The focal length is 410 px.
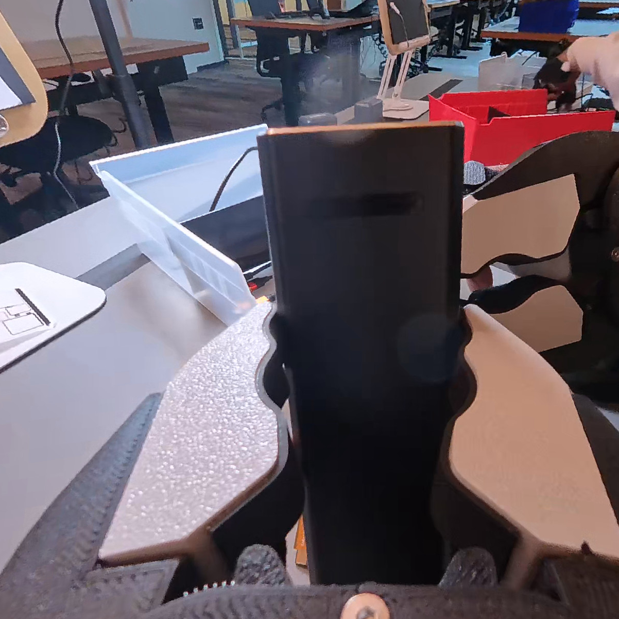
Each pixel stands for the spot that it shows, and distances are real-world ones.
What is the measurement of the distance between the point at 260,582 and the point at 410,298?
0.073 m

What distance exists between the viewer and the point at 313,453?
0.123 m

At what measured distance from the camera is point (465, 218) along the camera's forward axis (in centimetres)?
13.9

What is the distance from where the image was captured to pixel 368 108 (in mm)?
989

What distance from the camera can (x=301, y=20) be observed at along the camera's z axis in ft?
10.154

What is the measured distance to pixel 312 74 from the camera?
3700 mm

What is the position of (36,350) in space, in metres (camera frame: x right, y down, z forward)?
(-0.228, 0.039, 0.397)

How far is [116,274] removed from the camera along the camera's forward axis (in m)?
0.491

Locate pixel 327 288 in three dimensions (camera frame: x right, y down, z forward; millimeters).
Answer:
(6, -5, 109)

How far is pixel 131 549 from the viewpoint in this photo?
2.49 inches

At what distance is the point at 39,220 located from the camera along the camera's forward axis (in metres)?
2.098

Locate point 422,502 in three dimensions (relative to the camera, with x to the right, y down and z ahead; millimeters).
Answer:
(37, 61, 123)

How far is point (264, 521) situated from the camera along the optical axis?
0.230 feet
